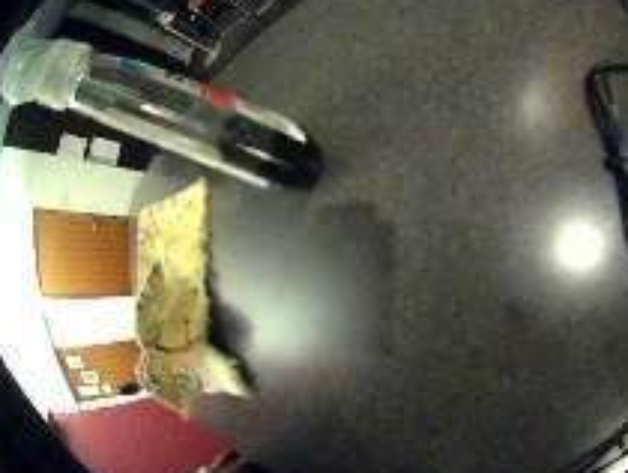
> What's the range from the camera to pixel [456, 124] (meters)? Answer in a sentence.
The estimated depth of pixel [456, 124] from the camera is 0.140 m.
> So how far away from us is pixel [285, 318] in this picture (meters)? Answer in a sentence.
In this image, the depth of pixel [285, 318] is roughly 0.242 m.
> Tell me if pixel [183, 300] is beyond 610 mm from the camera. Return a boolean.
false
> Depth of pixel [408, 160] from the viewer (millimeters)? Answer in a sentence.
The distance from the camera to pixel [408, 160] is 165 mm.
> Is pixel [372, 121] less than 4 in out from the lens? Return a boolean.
false
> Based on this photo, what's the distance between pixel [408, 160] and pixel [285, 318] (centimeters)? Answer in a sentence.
The real-world distance between pixel [408, 160] and pixel [285, 318] is approximately 18.7 cm.
